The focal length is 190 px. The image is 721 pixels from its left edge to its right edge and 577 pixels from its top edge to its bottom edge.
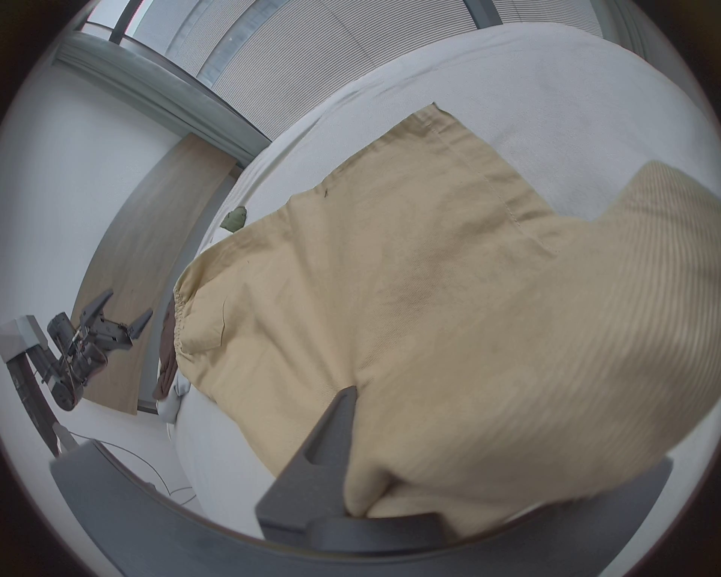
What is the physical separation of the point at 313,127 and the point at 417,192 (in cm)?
51.6

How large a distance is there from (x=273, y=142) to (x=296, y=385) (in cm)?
123.5

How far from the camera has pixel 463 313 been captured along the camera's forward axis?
2.87 inches

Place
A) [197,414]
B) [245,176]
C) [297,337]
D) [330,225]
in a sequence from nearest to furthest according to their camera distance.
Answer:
1. [297,337]
2. [330,225]
3. [197,414]
4. [245,176]

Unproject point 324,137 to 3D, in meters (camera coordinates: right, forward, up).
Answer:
(-0.069, 0.317, 0.296)

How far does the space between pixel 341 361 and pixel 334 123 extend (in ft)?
1.473

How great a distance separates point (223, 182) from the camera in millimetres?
972

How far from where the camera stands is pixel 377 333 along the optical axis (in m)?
0.093

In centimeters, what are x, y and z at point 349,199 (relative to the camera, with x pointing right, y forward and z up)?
(-0.8, 14.1, 6.9)

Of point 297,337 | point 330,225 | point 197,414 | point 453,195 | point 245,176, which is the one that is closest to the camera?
point 453,195

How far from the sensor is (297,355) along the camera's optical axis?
11.3cm

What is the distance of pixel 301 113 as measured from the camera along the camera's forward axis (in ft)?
2.767

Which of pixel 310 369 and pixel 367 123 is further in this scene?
pixel 367 123

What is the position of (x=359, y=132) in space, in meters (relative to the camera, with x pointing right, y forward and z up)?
(-0.001, 0.232, 0.225)

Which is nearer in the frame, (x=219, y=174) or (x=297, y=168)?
(x=297, y=168)

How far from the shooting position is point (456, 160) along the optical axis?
0.326ft

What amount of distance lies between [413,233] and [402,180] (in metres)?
0.048

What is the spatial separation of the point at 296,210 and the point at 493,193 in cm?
16.3

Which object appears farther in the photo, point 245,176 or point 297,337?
point 245,176

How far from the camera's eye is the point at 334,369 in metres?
0.099

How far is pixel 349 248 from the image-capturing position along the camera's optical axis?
122 mm

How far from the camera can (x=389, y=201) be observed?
0.380 feet
